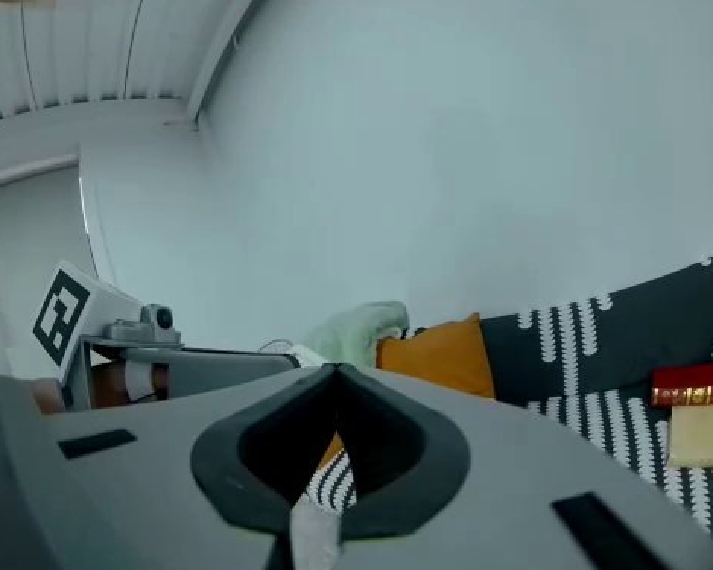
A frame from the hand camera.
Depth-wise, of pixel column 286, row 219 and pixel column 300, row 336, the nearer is pixel column 286, row 219.
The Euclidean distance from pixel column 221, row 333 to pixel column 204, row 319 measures 0.15 m.
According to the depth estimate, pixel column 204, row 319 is 1.42 m from the camera.
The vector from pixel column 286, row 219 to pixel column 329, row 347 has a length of 0.78 m.
